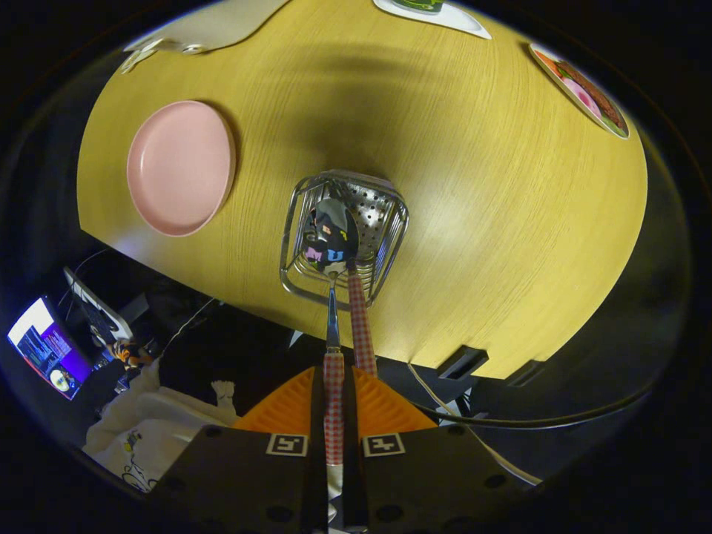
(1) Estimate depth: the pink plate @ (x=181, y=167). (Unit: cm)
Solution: 23.0 cm
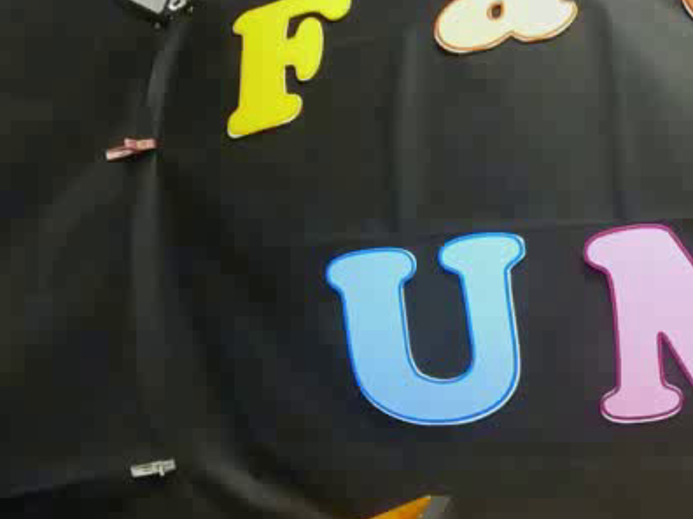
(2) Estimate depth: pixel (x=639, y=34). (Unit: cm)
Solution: 72.7 cm
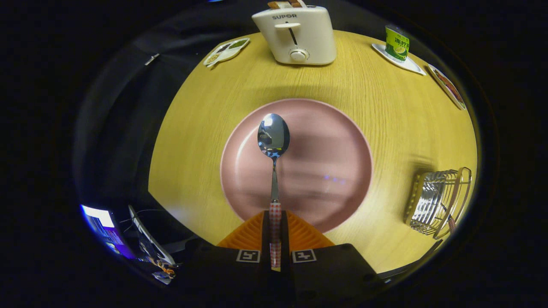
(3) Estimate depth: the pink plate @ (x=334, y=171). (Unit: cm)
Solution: 17.8 cm
